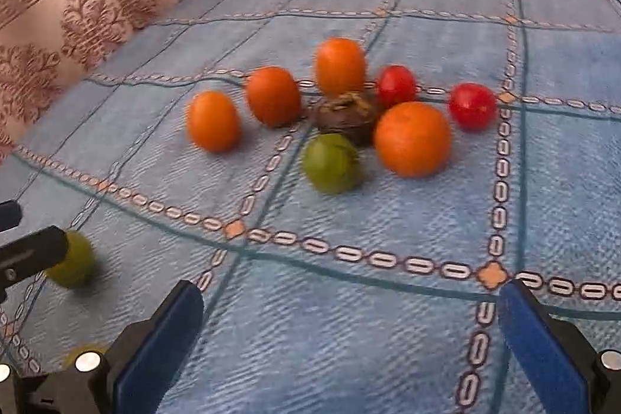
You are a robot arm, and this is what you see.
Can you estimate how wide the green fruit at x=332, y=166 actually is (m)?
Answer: ~0.026 m
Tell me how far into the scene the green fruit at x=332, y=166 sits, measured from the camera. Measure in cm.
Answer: ~16.5 cm
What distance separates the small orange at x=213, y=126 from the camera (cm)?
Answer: ~20.5 cm
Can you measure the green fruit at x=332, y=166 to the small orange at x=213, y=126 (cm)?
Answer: ~8.7 cm
